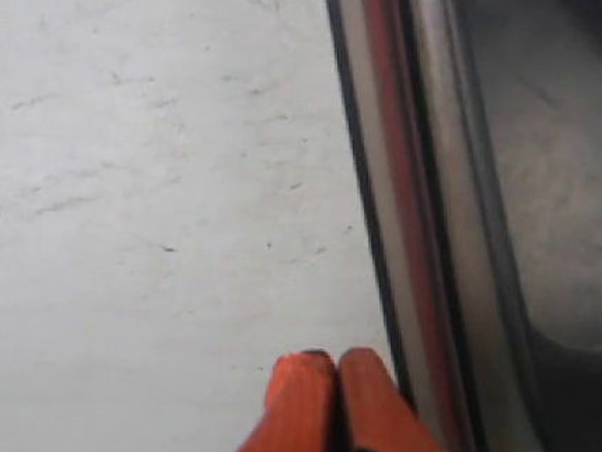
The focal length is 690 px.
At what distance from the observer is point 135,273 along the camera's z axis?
0.544ft

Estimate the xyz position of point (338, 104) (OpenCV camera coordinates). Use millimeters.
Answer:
(9, -29, 162)

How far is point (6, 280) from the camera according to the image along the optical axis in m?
0.166

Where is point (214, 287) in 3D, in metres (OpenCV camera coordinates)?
(-0.021, 0.015, 0.166)

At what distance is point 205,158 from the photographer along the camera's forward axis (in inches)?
6.42

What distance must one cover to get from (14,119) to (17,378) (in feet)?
0.200

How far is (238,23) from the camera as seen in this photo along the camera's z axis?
160mm

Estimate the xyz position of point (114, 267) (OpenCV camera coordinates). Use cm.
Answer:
(-4.4, 1.0, 16.6)

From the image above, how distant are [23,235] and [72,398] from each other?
0.040 metres

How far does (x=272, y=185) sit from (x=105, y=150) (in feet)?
0.129

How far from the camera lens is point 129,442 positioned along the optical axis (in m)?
0.170

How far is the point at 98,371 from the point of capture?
0.168 metres

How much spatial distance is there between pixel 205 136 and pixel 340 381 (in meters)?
0.080

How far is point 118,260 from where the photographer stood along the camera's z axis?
16.5cm

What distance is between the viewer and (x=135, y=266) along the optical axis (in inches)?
6.52

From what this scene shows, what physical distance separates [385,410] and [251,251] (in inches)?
3.08

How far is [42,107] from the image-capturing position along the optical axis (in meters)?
0.162
